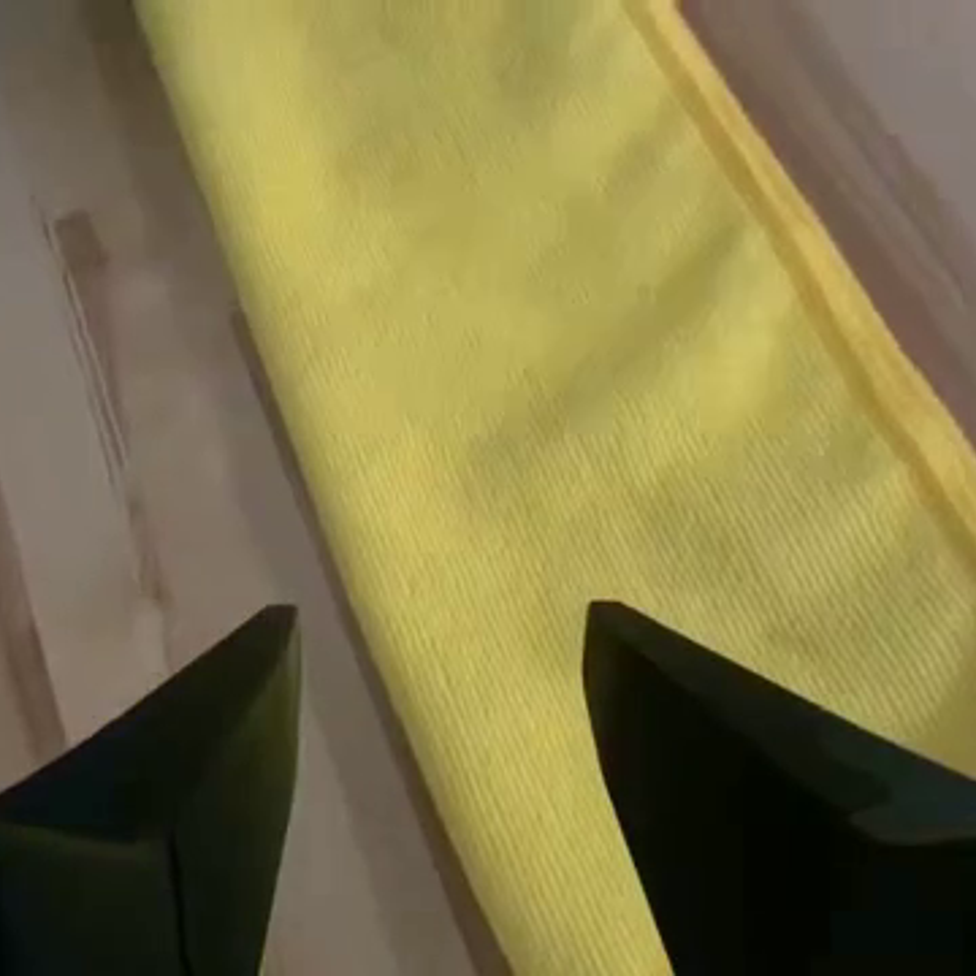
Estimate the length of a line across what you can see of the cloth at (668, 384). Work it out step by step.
Actual size ≈ 14.3 cm
Edges: (325, 527), (866, 302)
Size in the image = √((866 − 325)² + (527 − 302)²) = 586 px
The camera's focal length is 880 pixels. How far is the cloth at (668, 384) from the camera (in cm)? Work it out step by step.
Distance from the camera = focal length × actual size ÷ size in the image = 880 × 14.3 ÷ 586 = 21.5 cm
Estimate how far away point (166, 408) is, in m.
0.268
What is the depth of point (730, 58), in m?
0.246
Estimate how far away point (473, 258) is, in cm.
23.9
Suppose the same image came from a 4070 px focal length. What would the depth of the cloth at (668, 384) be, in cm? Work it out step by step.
Distance from the camera = focal length × actual size ÷ size in the image = 4070 × 14.3 ÷ 586 = 99.3 cm
